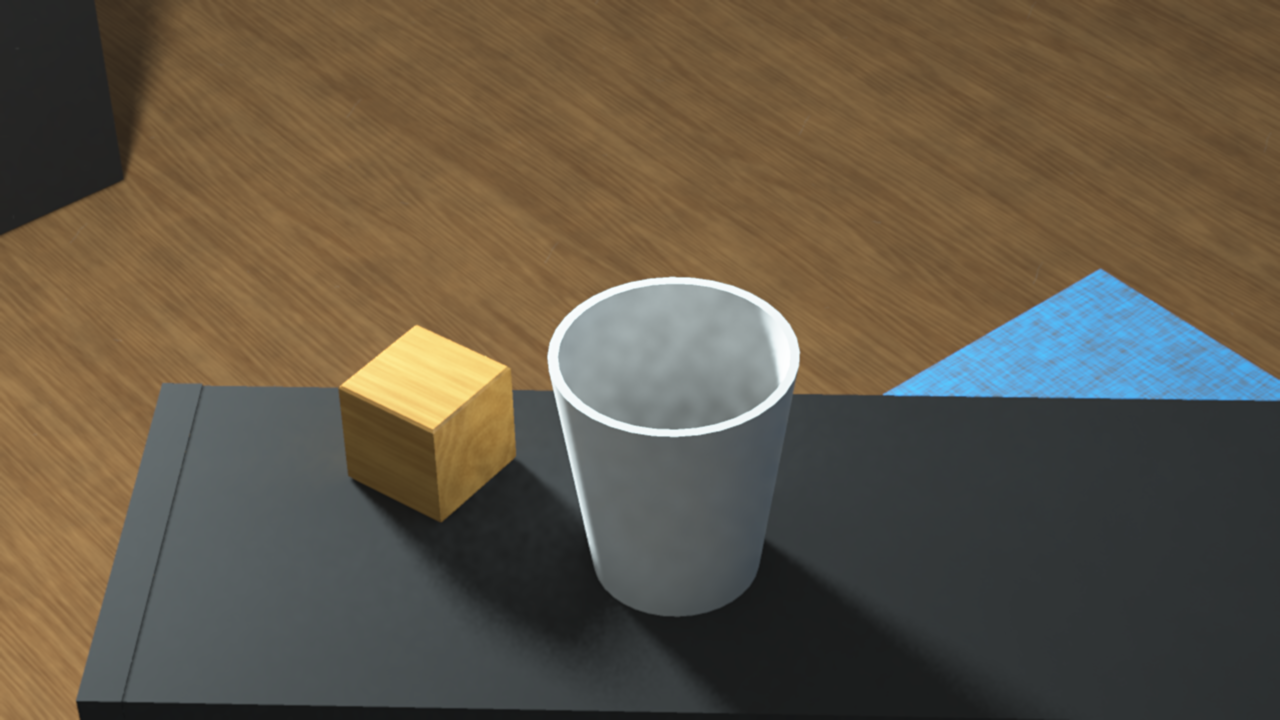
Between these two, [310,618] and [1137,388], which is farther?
[1137,388]

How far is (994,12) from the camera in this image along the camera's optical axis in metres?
3.35

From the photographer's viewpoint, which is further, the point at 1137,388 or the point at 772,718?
the point at 1137,388

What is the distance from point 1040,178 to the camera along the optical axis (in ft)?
10.14

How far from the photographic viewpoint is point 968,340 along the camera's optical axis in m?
2.88

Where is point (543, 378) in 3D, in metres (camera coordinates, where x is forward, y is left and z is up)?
(2.842, 0.097, -0.019)

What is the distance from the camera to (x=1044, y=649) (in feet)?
2.97

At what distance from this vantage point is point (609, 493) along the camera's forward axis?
885mm

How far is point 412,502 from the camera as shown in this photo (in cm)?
95.9

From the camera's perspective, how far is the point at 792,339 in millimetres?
890

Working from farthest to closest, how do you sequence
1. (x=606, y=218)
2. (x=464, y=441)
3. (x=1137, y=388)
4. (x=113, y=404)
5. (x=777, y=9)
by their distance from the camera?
(x=777, y=9) > (x=606, y=218) > (x=113, y=404) > (x=1137, y=388) > (x=464, y=441)

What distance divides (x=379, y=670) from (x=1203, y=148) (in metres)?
2.36

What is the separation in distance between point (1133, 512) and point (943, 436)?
0.239 ft

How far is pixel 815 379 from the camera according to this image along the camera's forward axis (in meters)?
2.83

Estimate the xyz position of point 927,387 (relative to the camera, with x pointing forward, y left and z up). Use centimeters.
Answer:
(177.3, -18.0, -1.7)

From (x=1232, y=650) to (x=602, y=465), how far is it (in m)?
0.21

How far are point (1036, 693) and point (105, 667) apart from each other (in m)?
0.29
